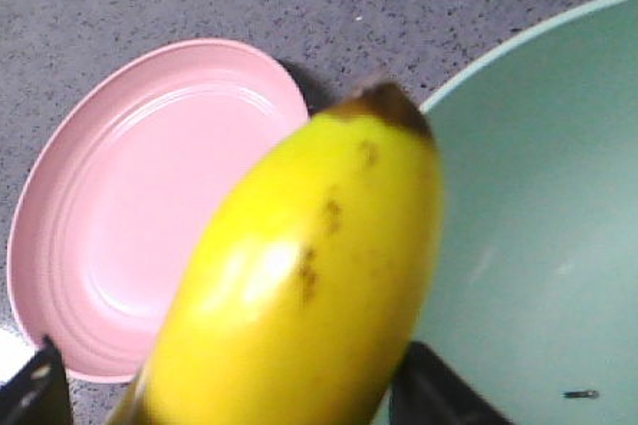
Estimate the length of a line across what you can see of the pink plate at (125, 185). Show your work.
True size ~ 19.7 cm
Opposite edges: (36, 340), (236, 42)
Apparent size = sqrt((236 - 36)**2 + (340 - 42)**2) = 359 px
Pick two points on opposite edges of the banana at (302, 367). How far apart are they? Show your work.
True size ~ 3.2 cm
Opposite edges: (176, 296), (375, 408)
Apparent size = sqrt((375 - 176)**2 + (408 - 296)**2) = 228 px
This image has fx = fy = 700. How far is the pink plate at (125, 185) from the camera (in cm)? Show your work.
Distance from the camera = focal length * true size / apparent size = 700 * 19.7 / 359 = 38.4 cm
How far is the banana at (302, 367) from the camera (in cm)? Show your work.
Distance from the camera = focal length * true size / apparent size = 700 * 3.2 / 228 = 9.8 cm
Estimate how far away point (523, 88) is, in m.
0.23
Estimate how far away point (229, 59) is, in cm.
39.6
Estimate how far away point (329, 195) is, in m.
0.09
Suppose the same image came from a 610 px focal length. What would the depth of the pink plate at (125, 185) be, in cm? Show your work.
Distance from the camera = focal length * true size / apparent size = 610 * 19.7 / 359 = 33.5 cm
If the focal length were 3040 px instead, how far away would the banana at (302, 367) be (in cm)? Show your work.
Distance from the camera = focal length * true size / apparent size = 3040 * 3.2 / 228 = 42.7 cm
